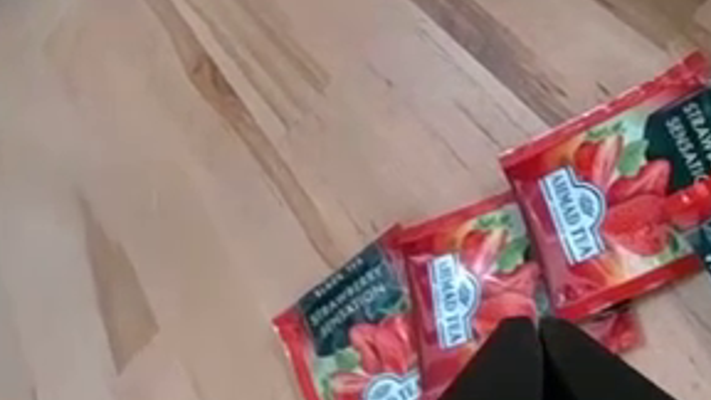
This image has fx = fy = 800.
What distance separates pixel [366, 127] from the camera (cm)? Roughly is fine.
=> 33 centimetres.
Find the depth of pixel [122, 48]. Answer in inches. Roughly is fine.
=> 19 inches.
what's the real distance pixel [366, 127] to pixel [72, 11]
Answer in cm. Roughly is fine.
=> 28 centimetres.
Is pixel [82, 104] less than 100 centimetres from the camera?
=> Yep.
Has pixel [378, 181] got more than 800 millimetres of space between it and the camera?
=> Nope.
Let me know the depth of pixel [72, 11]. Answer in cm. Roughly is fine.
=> 52 centimetres.
